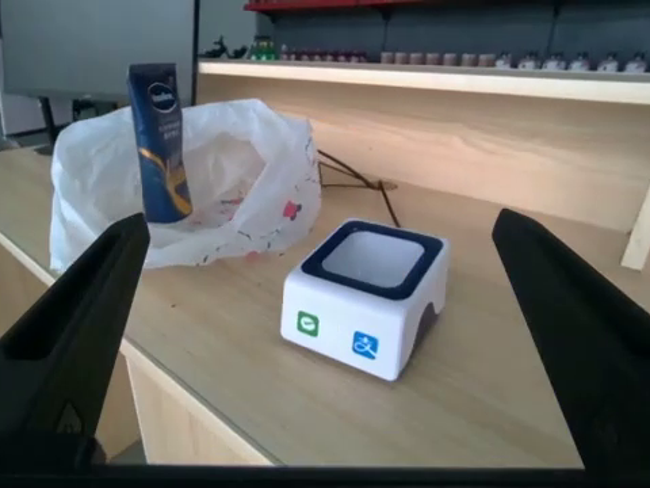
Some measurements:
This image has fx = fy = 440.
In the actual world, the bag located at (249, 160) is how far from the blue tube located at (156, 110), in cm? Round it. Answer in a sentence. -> The vector from the bag located at (249, 160) to the blue tube located at (156, 110) has a length of 21cm.
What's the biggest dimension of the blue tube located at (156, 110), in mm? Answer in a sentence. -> The length of the blue tube located at (156, 110) is about 172mm.
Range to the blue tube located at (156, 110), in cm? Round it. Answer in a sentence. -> The distance between the lens and the blue tube located at (156, 110) is 47cm.
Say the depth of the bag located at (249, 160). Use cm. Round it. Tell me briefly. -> The depth of the bag located at (249, 160) is 66cm.
